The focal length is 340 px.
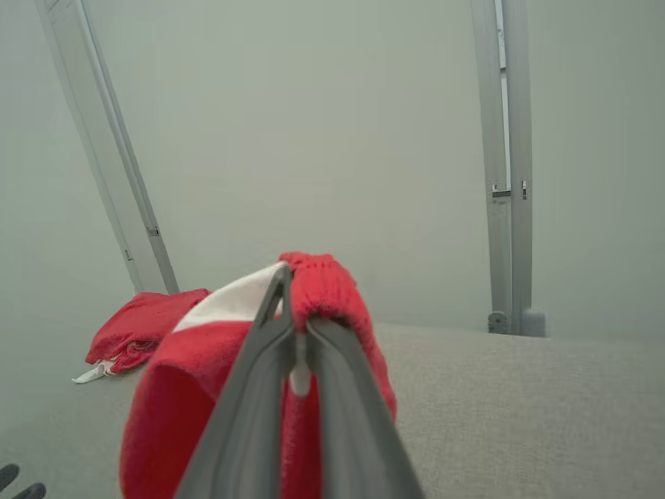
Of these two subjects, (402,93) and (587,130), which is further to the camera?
(402,93)

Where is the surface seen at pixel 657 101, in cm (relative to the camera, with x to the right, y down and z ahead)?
(44.0, -20.1, 49.8)

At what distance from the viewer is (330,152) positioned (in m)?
0.688

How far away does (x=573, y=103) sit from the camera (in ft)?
1.738

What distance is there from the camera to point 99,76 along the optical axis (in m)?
0.777

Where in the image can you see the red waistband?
(322, 292)

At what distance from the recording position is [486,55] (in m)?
0.543

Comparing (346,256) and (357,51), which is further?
(346,256)

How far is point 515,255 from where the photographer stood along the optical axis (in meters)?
0.641

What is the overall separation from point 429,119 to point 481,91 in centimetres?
8.5

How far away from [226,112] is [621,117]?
2.222ft

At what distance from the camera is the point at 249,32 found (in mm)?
646

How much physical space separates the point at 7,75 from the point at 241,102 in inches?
18.87

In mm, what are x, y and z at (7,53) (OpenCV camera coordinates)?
(-658, -401, 590)

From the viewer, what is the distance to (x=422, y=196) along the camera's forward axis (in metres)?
0.668

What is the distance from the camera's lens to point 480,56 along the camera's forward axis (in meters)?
0.548

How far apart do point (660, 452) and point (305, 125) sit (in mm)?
645

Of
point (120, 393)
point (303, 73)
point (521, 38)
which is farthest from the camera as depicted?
point (303, 73)
